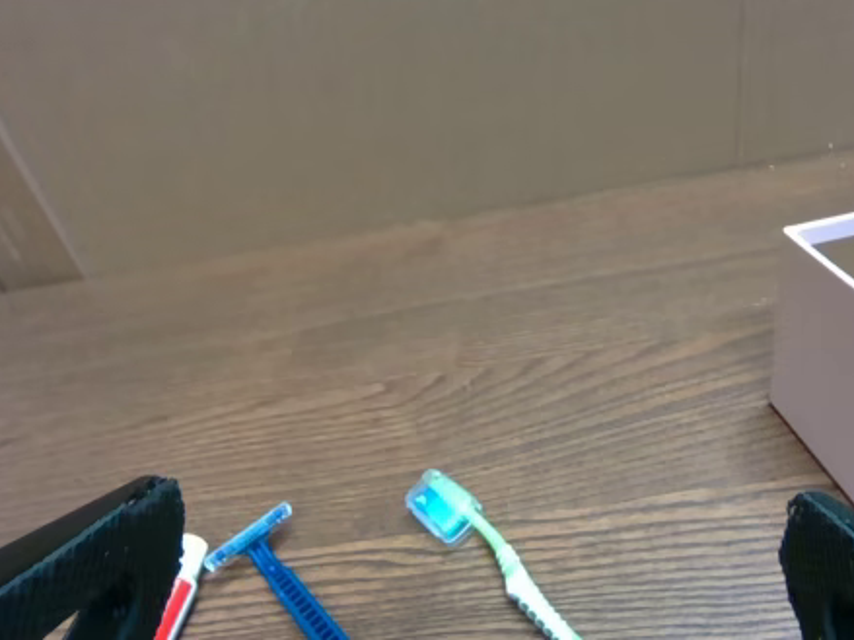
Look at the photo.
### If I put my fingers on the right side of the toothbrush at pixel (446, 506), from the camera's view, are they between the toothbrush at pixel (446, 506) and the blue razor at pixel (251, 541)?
No

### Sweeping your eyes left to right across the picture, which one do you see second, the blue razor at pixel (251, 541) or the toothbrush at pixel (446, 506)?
The toothbrush

